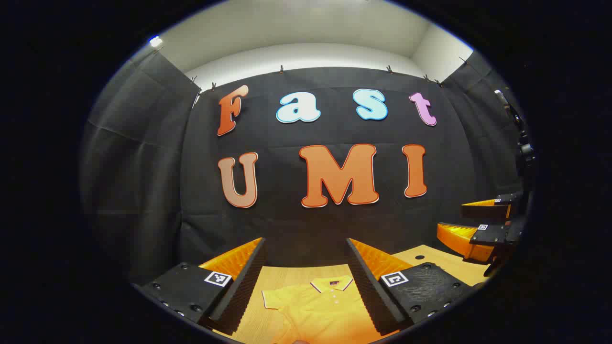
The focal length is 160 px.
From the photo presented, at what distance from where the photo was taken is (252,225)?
0.748 metres

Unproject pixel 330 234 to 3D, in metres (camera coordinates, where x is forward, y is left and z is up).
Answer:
(0.735, -0.127, -0.350)

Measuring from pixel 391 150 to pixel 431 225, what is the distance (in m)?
0.602

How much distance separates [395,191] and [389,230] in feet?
0.757

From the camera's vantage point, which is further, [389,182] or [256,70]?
[256,70]

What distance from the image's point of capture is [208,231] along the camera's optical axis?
0.746 meters

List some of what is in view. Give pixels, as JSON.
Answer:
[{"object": "wooden table", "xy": [432, 258]}]

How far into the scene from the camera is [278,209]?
0.748 meters

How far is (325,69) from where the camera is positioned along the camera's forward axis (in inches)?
32.84

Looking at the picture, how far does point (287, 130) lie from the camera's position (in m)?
0.794

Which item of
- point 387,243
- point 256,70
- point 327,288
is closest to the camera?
point 327,288

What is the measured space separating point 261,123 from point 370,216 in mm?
830

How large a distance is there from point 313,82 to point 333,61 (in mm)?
425

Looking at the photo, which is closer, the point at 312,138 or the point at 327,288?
the point at 327,288

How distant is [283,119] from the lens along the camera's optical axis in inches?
31.50

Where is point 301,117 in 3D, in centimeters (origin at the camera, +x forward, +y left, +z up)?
(80.2, 2.4, 37.1)

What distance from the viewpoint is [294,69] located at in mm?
841

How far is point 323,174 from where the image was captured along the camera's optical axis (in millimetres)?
740
